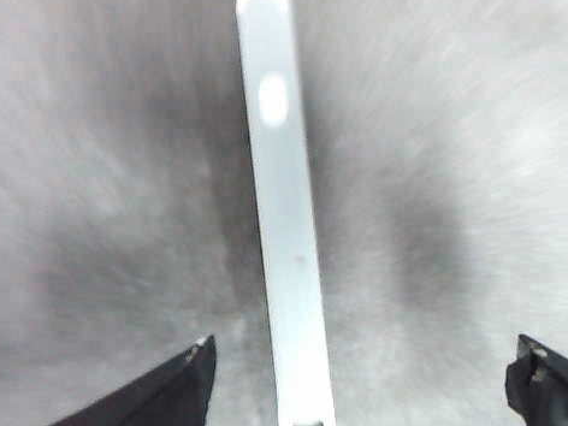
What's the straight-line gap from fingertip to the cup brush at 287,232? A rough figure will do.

Approximately 8 centimetres.

